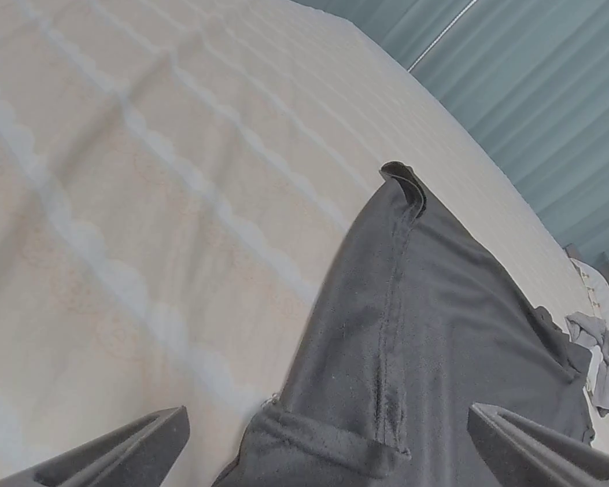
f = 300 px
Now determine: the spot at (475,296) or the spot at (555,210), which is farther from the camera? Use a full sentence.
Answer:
Of the spot at (475,296) and the spot at (555,210), the more distant from the viewpoint is the spot at (555,210).
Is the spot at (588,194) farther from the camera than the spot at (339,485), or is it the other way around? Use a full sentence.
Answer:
Comparing the spot at (339,485) and the spot at (588,194), the more distant object is the spot at (588,194).
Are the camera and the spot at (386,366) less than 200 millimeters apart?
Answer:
Yes
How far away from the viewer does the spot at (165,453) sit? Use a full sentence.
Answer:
The distance from the camera to the spot at (165,453) is 74 millimeters.
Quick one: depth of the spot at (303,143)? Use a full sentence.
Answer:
From the lens, the spot at (303,143) is about 272 millimeters away.
